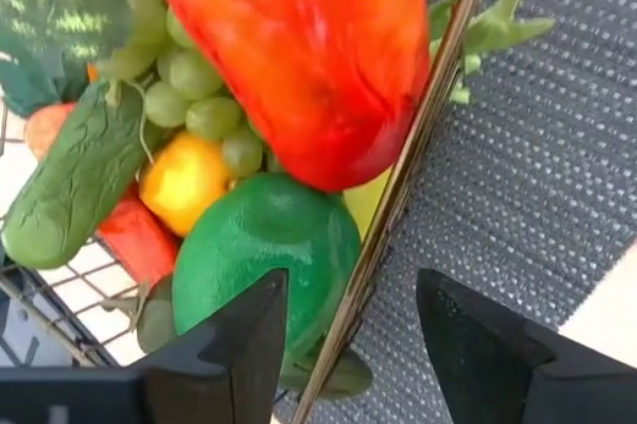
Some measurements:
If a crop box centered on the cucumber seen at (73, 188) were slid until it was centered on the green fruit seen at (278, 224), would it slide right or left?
Right
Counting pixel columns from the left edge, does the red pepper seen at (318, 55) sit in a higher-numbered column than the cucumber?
Yes
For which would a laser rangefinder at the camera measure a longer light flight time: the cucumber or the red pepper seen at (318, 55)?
The cucumber
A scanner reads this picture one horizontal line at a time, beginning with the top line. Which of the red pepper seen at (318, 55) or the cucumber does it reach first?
The red pepper
